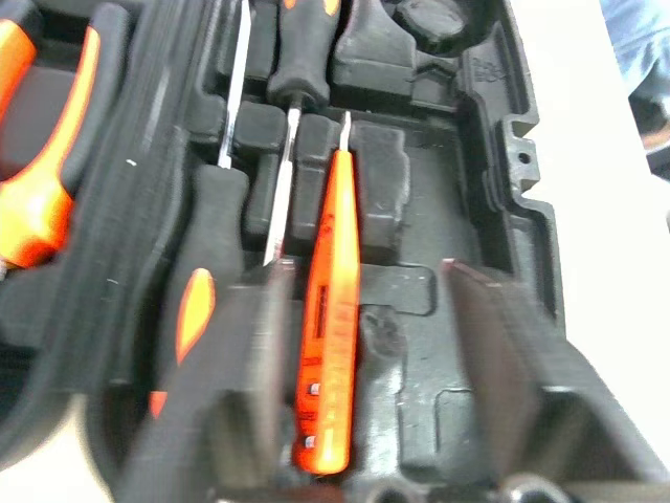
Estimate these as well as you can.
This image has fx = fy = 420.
What's the overall length of the slim orange tester screwdriver @ (330, 334)? Answer in cm. Leave out the unit.
Answer: 11.8
is the slim orange tester screwdriver @ (330, 334) thinner than 4cm across
Answer: yes
